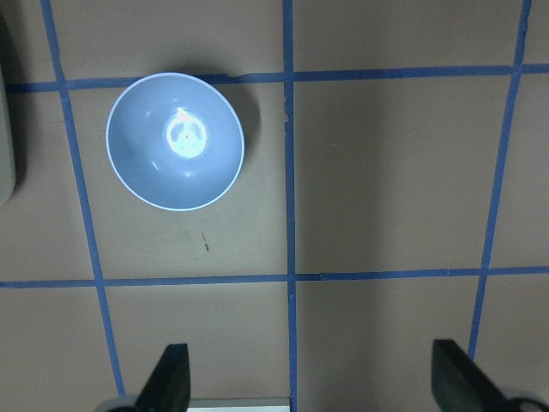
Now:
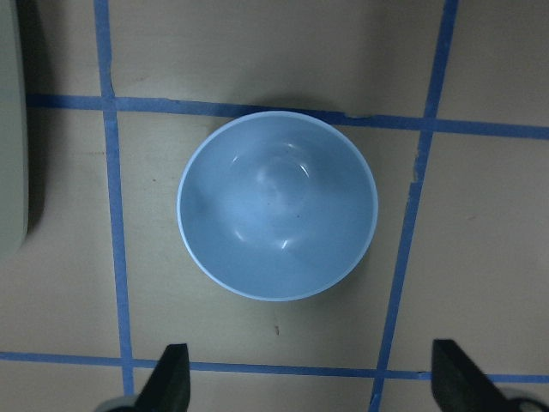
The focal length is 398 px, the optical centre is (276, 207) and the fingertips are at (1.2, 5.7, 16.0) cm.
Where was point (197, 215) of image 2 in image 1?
[127, 157]
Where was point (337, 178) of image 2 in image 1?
[218, 122]
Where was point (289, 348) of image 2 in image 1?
[218, 261]
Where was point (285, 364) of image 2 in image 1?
[218, 274]
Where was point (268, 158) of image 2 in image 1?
[174, 113]
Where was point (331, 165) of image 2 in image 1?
[215, 112]
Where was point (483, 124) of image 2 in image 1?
[328, 72]
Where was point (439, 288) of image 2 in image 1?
[322, 204]
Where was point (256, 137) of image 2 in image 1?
[156, 96]
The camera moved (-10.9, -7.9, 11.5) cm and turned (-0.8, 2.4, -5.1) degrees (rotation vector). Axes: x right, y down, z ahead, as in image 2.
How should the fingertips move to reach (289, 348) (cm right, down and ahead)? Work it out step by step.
Same point in image 1: (218, 261)
Lens distortion: small
With the camera's turn undone = (218, 261) rotated by (0.8, -2.4, 5.1) degrees = (197, 250)
Disparity in y = 250 - 348 = -98 px
Pixels from centre = 250 - 207 = 43 px
Depth = (focal length * move down - pixels from centre * move ahead) / disparity = (398 * (-7.9) - 43 * 11.5) / (-98) = (-3144.2 - 494.5) / (-98) = -3638.7 / (-98) = 37.1 cm
Right of the camera = (x - centre x) * depth / focal length = (289 - 276) * 37.1 / 398 = 1.2 cm
Down from the camera = (y - centre y) * depth / focal length = (348 - 207) * 37.1 / 398 = 13.1 cm
From the fingertips = (right, down, depth) - fingertips = (1.2, 13.1, 37.1) - (1.2, 5.7, 16.0) = (0.0, 7.4, 21.1) cm
Would the fingertips close on that exact spot? no
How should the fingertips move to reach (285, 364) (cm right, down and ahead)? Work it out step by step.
Same point in image 1: (218, 274)
Lens distortion: small
With the camera's turn undone = (218, 274) rotated by (0.8, -2.4, 5.1) degrees = (195, 263)
Disparity in y = 263 - 364 = -101 px
Pixels from centre = 263 - 207 = 56 px
Depth = (focal length * move down - pixels from centre * move ahead) / disparity = (398 * (-7.9) - 56 * 11.5) / (-101) = (-3144.2 - 644) / (-101) = -3788.2 / (-101) = 37.5 cm
Right of the camera = (x - centre x) * depth / focal length = (285 - 276) * 37.5 / 398 = 0.8 cm
Down from the camera = (y - centre y) * depth / focal length = (364 - 207) * 37.5 / 398 = 14.8 cm
From the fingertips = (right, down, depth) - fingertips = (0.8, 14.8, 37.5) - (1.2, 5.7, 16.0) = (-0.4, 9.1, 21.5) cm
Would the fingertips close on that exact spot? no
